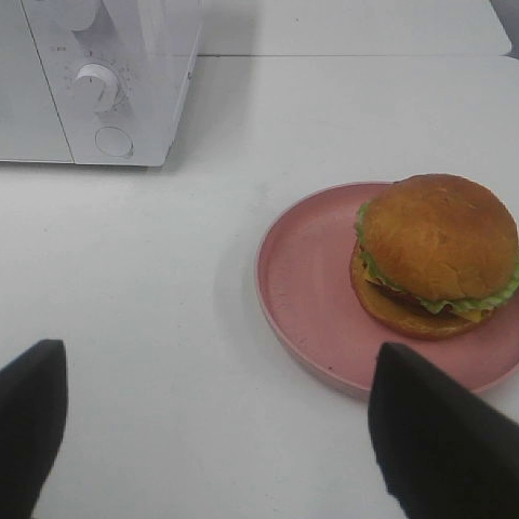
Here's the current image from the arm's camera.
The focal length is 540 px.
### Looking at a see-through print of this image from the printed side, is the burger to the right or left of the timer knob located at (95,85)?
right

### With view-space z negative in front of the camera, would the burger or the round button located at (115,141) have a z of smaller magnitude? Answer the burger or the round button located at (115,141).
the burger

### If you set aside whichever of the burger and the round button located at (115,141) is farther from the camera, is the burger what remains?
yes

### Nudging the timer knob so it sits nearer the image's vertical centre line means moving it which way, right or left?
right

### Which way should the wrist shift in the image, right or left, to go from hovering above the round button located at (115,141) to hovering above the burger?
right

### If the gripper pulled the round button located at (115,141) sideways toward itself, which way would the round button located at (115,141) slide, left or right, from the camera's view?
right

